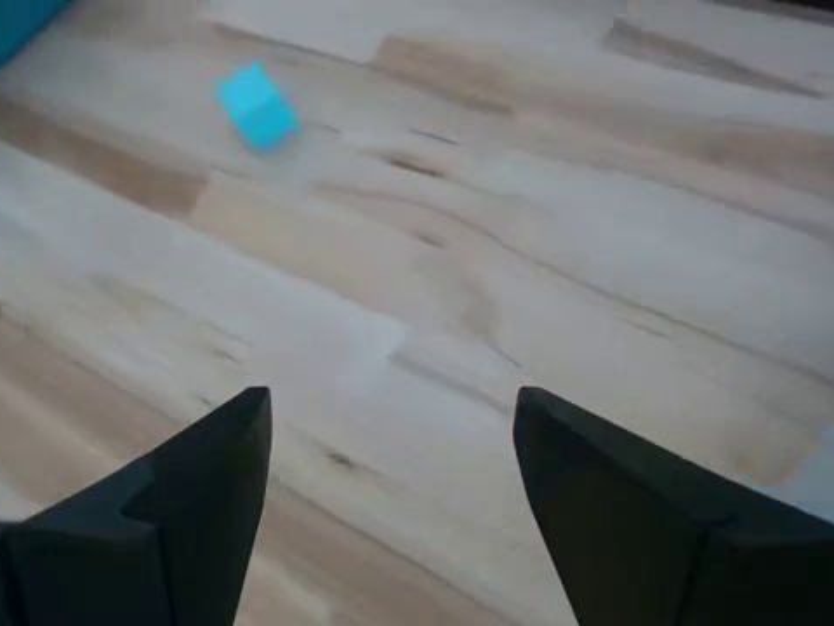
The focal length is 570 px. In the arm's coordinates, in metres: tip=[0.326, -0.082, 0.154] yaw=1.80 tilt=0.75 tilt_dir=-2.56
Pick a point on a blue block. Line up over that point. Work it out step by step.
Blue block: at (252, 101)
Where the gripper would land: (473, 474)
Offset right in the image ≈ -0.100 m
Offset up in the image ≈ 0.194 m
Image right, in the arm's axes = (cos(yaw), sin(yaw)) = (cos(1.80), sin(1.80)) = (-0.227, 0.974)
Image up, in the arm's axes = (-sin(yaw), cos(yaw)) = (-0.974, -0.227)
Move = offset right × image right + offset up × image up = -0.100 × (-0.227, 0.974) + 0.194 × (-0.974, -0.227) = (-0.166, -0.141) m
Goal = tip + move = (0.326, -0.082) + (-0.166, -0.141) = (0.160, -0.223) m
Length of the move = √((-0.166)² + (-0.141)²) = 0.218 m
Lined up already (within 0.02 m)? 0.218 ≥ 0.02, so no
